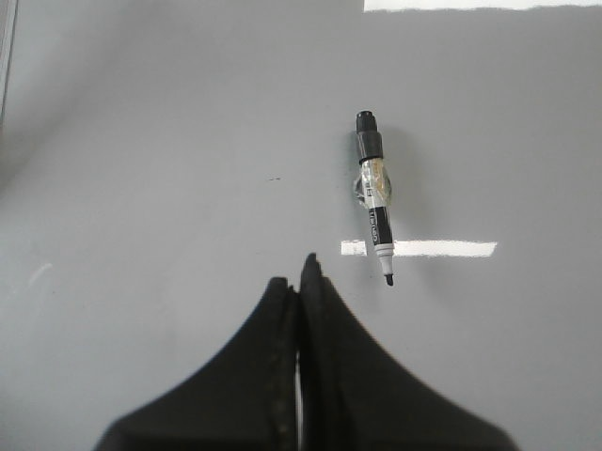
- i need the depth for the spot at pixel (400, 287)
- 36.2 cm.
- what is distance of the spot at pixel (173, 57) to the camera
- 39.6 cm.
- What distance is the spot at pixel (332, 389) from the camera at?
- 6.6 cm.
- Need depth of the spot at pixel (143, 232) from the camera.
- 37.0 cm.
